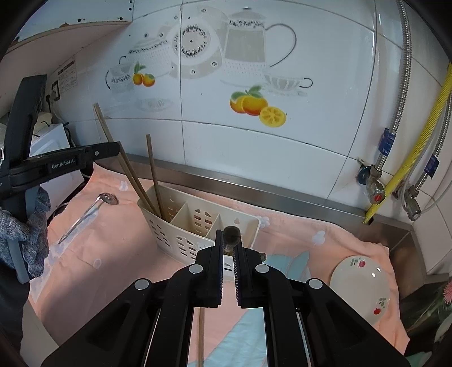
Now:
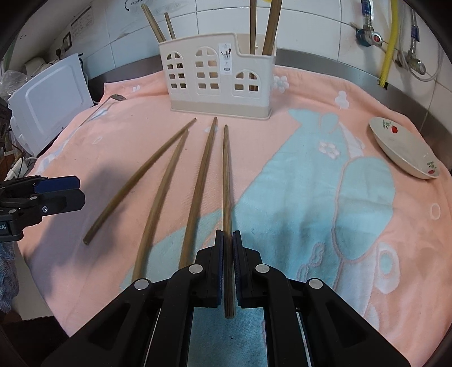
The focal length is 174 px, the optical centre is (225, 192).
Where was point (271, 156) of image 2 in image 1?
[231, 328]
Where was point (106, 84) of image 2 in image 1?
[94, 164]
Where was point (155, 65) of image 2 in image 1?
[141, 169]
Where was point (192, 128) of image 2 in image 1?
hidden
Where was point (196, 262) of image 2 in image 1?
on the gripper
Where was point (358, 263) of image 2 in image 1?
out of view
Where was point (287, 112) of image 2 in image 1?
hidden
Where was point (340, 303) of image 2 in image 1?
on the gripper
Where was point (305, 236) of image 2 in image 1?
out of view
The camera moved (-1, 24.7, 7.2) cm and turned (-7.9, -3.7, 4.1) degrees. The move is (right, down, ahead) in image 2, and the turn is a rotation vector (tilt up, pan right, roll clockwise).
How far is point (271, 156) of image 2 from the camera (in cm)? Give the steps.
Same point in image 1: (231, 328)
Lens distortion: too large to triangulate
Estimated depth: about 19.8 cm
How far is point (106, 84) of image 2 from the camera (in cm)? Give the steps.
Same point in image 1: (94, 164)
Lens distortion: too large to triangulate
Estimated depth: about 40.9 cm
